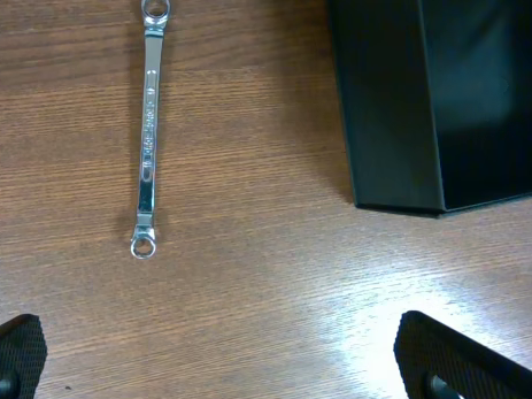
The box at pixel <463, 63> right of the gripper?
yes
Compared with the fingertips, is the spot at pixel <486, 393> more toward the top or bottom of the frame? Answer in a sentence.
The spot at pixel <486, 393> is nearer the bottom of the frame than the fingertips.
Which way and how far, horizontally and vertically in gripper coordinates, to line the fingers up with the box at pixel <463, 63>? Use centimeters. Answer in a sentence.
To line the gripper up with the box at pixel <463, 63> in its own frame, it should move 18.0 cm right and 4.3 cm up.
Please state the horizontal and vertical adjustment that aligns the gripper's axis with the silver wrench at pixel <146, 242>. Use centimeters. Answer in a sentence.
The alignment correction needed for the silver wrench at pixel <146, 242> in the tool frame is 5.0 cm left and 5.9 cm down.
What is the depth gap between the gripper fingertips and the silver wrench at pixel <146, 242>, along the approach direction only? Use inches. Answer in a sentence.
Moving straight along its axis, the tool tip reaches the level of the silver wrench at pixel <146, 242> after 5.4 in.
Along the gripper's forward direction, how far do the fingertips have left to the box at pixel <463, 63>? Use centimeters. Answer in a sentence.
Along the gripper's pointing direction, the box at pixel <463, 63> lies ahead of the fingertips by 22.3 cm.
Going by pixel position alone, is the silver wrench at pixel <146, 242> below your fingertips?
No.
